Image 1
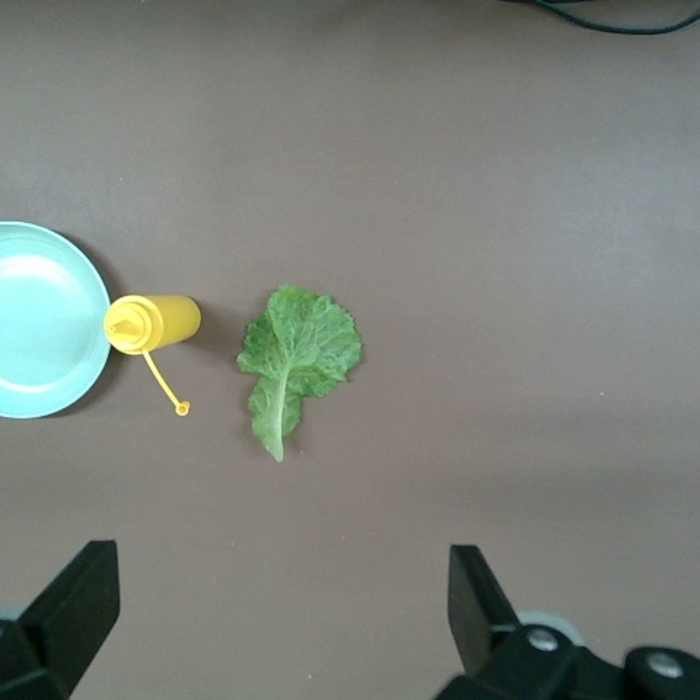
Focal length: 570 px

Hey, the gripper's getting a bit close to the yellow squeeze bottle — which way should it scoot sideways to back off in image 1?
Right
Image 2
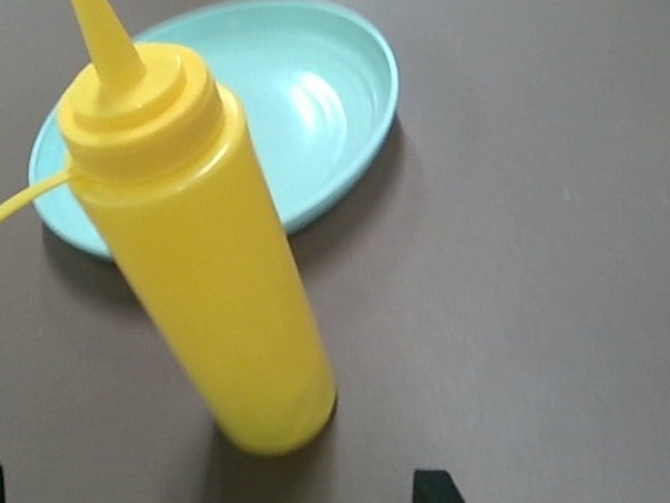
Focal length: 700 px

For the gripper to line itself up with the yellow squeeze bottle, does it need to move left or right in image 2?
Left
